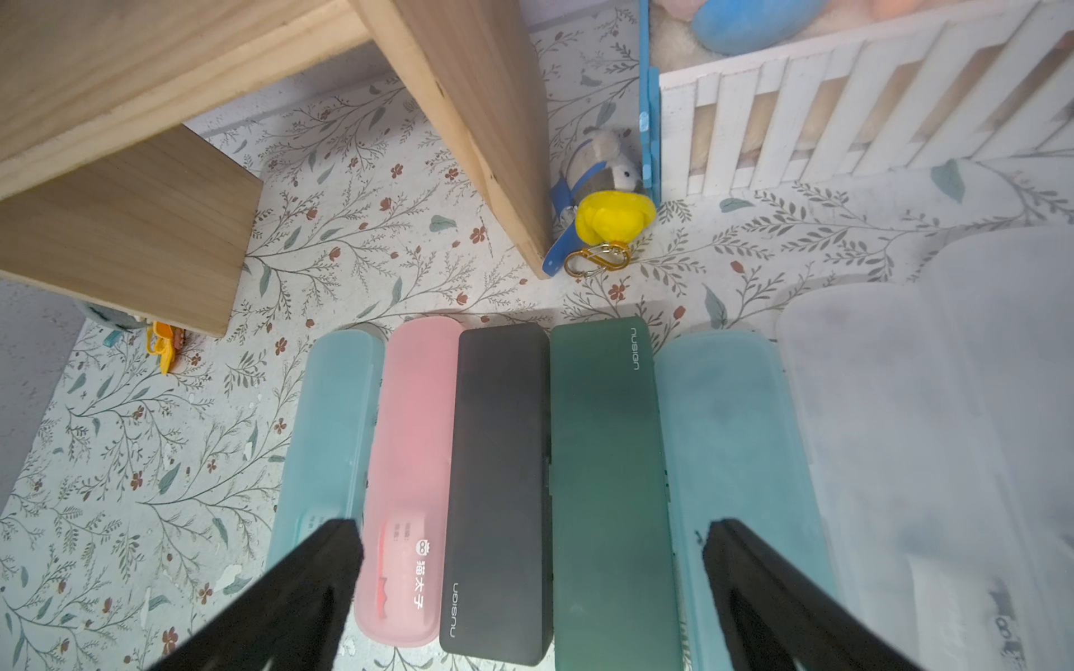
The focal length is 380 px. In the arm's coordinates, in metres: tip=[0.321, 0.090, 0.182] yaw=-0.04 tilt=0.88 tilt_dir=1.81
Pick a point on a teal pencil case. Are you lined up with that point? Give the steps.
Teal pencil case: pixel (322, 490)
Where the gripper would land if lowered straight down: (612, 510)
Error right in the picture ~ -0.235 m
Error up in the picture ~ 0.009 m
Picture right, in the arm's axes = (cos(yaw), sin(yaw)) = (cos(-0.04), sin(-0.04)) = (0.999, -0.040)
Picture up, in the arm's axes = (-sin(yaw), cos(yaw)) = (0.040, 0.999)
Move = error right * picture right + error up * picture up = -0.235 * (0.999, -0.040) + 0.009 * (0.040, 0.999) = (-0.234, 0.018) m
Target = tip + move = (0.321, 0.090) + (-0.234, 0.018) = (0.087, 0.108) m
Length of the move = sqrt((-0.234)**2 + 0.018**2) = 0.235 m
Lined up (within 0.02 m)? 0.235 >= 0.02, so no
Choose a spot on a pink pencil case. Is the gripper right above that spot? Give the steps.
Pink pencil case: pixel (404, 520)
Where the gripper would land if lowered straight down: (612, 510)
Error right in the picture ~ -0.152 m
Error up in the picture ~ -0.010 m
Picture right, in the arm's axes = (cos(yaw), sin(yaw)) = (cos(-0.04), sin(-0.04)) = (0.999, -0.040)
Picture up, in the arm's axes = (-sin(yaw), cos(yaw)) = (0.040, 0.999)
Move = error right * picture right + error up * picture up = -0.152 * (0.999, -0.040) + (-0.010) * (0.040, 0.999) = (-0.152, -0.004) m
Target = tip + move = (0.321, 0.090) + (-0.152, -0.004) = (0.169, 0.086) m
Length of the move = sqrt((-0.152)**2 + (-0.004)**2) = 0.152 m
Lined up (within 0.02 m)? 0.152 >= 0.02, so no
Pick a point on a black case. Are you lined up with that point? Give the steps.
Black case: pixel (498, 560)
Where the gripper would land if lowered straight down: (612, 510)
Error right in the picture ~ -0.072 m
Error up in the picture ~ -0.028 m
Picture right, in the arm's axes = (cos(yaw), sin(yaw)) = (cos(-0.04), sin(-0.04)) = (0.999, -0.040)
Picture up, in the arm's axes = (-sin(yaw), cos(yaw)) = (0.040, 0.999)
Move = error right * picture right + error up * picture up = -0.072 * (0.999, -0.040) + (-0.028) * (0.040, 0.999) = (-0.073, -0.025) m
Target = tip + move = (0.321, 0.090) + (-0.073, -0.025) = (0.248, 0.065) m
Length of the move = sqrt((-0.073)**2 + (-0.025)**2) = 0.077 m
Lined up (within 0.02 m)? 0.077 >= 0.02, so no
